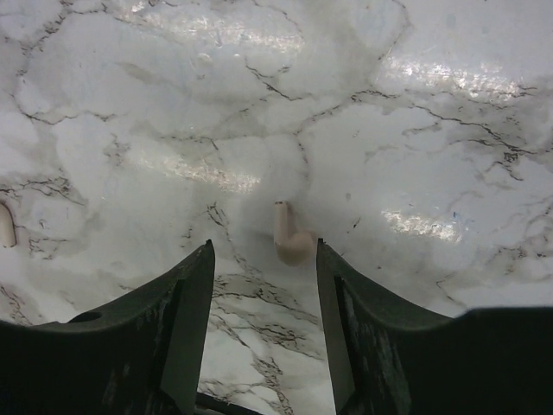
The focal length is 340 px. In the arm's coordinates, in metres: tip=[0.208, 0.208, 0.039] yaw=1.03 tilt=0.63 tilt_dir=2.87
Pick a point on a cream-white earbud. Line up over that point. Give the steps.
Cream-white earbud: at (296, 246)
Where the gripper would land: (276, 235)
Error right in the image ~ 0.010 m
Error up in the image ~ -0.005 m
Image right, in the arm's axes = (cos(yaw), sin(yaw)) = (cos(1.03), sin(1.03)) = (0.515, 0.857)
Image up, in the arm's axes = (-sin(yaw), cos(yaw)) = (-0.857, 0.515)
Move = error right * image right + error up * image up = 0.010 * (0.515, 0.857) + (-0.005) * (-0.857, 0.515) = (0.009, 0.006) m
New position = tip + move = (0.208, 0.208) + (0.009, 0.006) = (0.217, 0.214) m
Length of the move = sqrt(0.009**2 + 0.006**2) = 0.011 m
Lined up to begin with (within 0.02 m)? 0.011 < 0.02, so yes
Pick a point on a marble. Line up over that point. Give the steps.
Marble: at (160, 120)
Where the gripper would land: (276, 235)
Error right in the image ~ -0.057 m
Error up in the image ~ 0.057 m
Image right, in the arm's axes = (cos(yaw), sin(yaw)) = (cos(1.03), sin(1.03)) = (0.515, 0.857)
Image up, in the arm's axes = (-sin(yaw), cos(yaw)) = (-0.857, 0.515)
Move = error right * image right + error up * image up = -0.057 * (0.515, 0.857) + 0.057 * (-0.857, 0.515) = (-0.078, -0.019) m
New position = tip + move = (0.208, 0.208) + (-0.078, -0.019) = (0.130, 0.189) m
Length of the move = sqrt((-0.078)**2 + (-0.019)**2) = 0.080 m
Lined up to begin with (within 0.02 m)? 0.080 >= 0.02, so no
